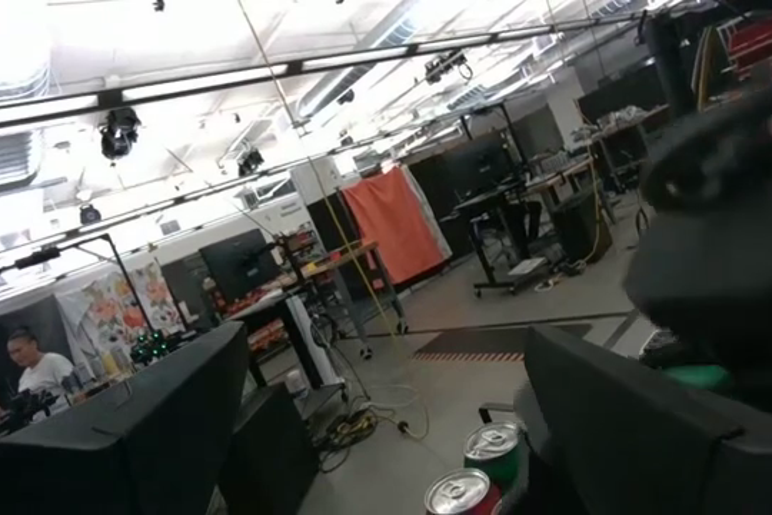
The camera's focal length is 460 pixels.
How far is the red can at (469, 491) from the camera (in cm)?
36.3
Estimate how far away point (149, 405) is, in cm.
6.6
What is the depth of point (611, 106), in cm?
495.8
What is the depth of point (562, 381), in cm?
9.0
